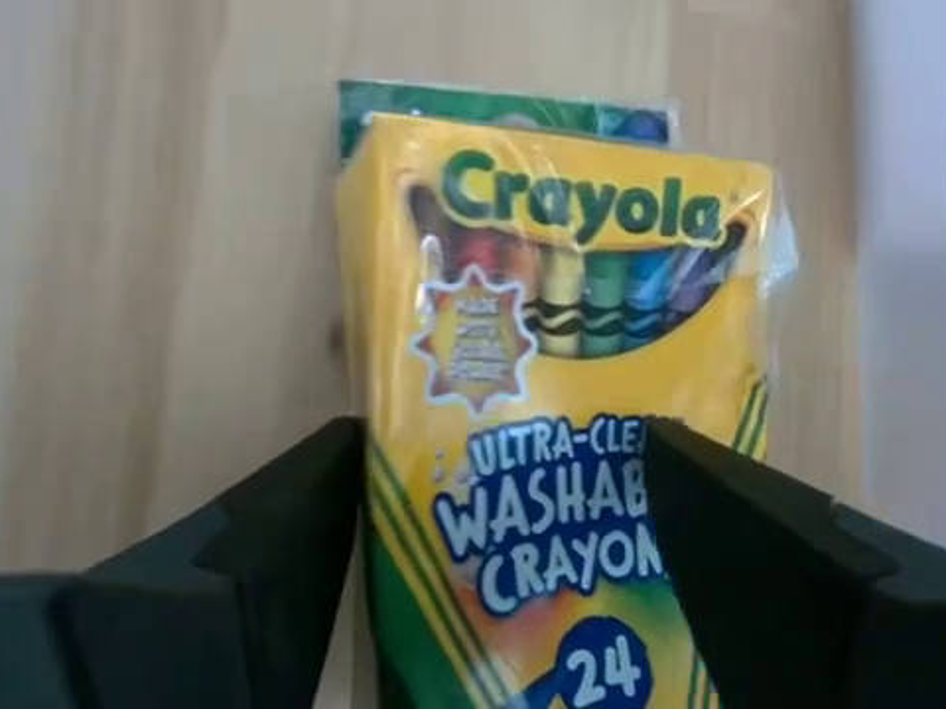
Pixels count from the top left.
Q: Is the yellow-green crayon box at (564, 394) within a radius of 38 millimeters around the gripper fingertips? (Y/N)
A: Y
